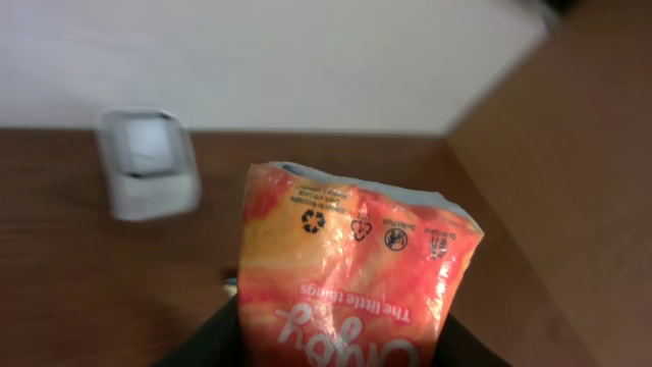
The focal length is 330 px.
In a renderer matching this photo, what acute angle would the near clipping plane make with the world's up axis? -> ~44°
